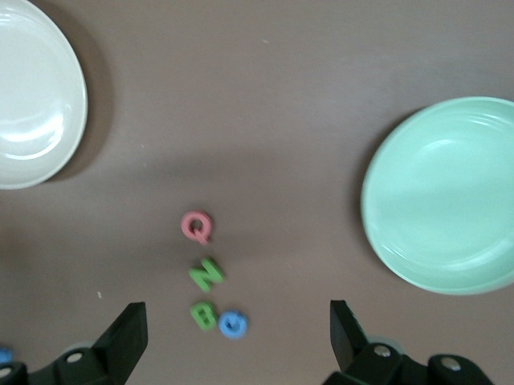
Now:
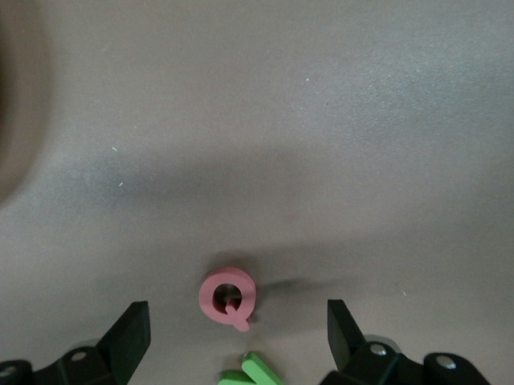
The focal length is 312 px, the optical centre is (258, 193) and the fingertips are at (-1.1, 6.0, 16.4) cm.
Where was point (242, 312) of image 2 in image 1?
[204, 235]
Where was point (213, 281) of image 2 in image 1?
[188, 215]
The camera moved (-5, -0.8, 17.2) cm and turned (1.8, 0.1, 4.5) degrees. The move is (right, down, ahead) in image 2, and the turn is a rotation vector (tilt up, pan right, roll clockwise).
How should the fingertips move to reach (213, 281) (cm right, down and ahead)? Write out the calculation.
Same point in image 1: (188, 215)
Lens distortion: small
With the camera's turn undone = (188, 215) rotated by (-1.8, -0.1, -4.5) degrees = (190, 230)
Parallax in y = 230 - 281 = -51 px
Pixels from centre = 230 - 193 = 37 px
Depth = (focal length * move down - pixels from centre * move ahead) / parallax = (312 * (-0.8) - 37 * 17.2) / (-51) = (-249.6 - 636.4) / (-51) = -886 / (-51) = 17.4 cm
Right of the camera = (x - centre x) * depth / focal length = (213 - 258) * 17.4 / 312 = -2.5 cm
Down from the camera = (y - centre y) * depth / focal length = (281 - 193) * 17.4 / 312 = 4.9 cm
From the fingertips = (right, down, depth) - fingertips = (-2.5, 4.9, 17.4) - (-1.1, 6.0, 16.4) = (-1.4, -1.1, 1.0) cm
Between the fingers? maybe
